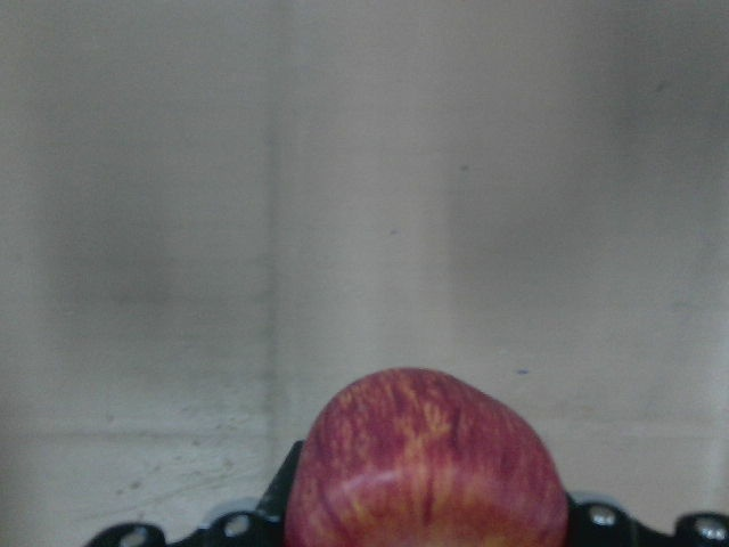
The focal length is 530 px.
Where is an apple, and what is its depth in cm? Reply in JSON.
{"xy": [416, 460], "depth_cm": 10.3}
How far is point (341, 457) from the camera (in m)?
0.108
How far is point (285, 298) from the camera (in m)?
0.283
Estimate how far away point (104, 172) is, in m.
0.271
